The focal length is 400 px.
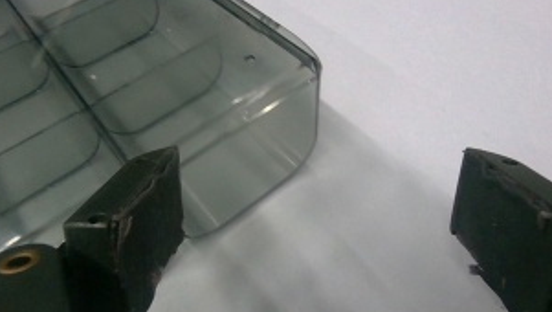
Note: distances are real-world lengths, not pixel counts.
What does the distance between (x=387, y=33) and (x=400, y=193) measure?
0.096 meters

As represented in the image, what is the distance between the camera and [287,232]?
0.466 feet

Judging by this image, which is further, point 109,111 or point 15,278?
point 109,111

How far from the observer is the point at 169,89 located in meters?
0.187

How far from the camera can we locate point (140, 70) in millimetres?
198

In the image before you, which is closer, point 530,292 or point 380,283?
point 530,292

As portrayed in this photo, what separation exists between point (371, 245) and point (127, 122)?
116 millimetres

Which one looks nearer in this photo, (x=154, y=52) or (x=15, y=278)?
(x=15, y=278)

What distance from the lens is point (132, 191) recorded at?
75 mm

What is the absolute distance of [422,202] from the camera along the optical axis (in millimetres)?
145

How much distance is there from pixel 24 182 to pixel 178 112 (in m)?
0.068

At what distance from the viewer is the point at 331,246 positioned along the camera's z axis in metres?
0.138

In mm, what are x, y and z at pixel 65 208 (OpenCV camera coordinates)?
(-81, 20, 152)

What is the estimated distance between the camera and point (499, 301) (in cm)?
12.3

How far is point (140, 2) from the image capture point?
231 mm

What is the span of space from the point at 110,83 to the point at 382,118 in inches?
5.08

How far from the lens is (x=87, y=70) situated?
200mm

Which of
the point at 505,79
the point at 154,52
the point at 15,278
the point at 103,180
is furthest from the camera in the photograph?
the point at 154,52

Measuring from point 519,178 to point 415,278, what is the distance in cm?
6.0

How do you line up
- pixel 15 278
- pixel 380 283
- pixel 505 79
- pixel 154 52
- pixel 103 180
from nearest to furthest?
pixel 15 278 < pixel 380 283 < pixel 103 180 < pixel 505 79 < pixel 154 52

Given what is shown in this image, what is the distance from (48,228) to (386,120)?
0.139 m

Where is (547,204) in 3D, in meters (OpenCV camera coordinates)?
(0.049, 0.009, 0.072)

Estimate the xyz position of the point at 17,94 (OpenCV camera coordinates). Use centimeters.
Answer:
(-12.5, -3.0, 19.2)
